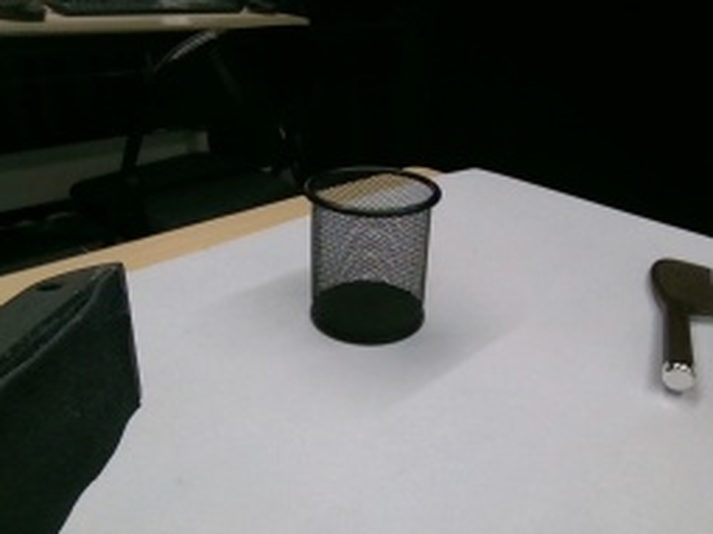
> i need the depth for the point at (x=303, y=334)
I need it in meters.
0.424 m
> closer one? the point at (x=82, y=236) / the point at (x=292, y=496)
the point at (x=292, y=496)
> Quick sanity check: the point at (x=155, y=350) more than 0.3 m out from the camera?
yes
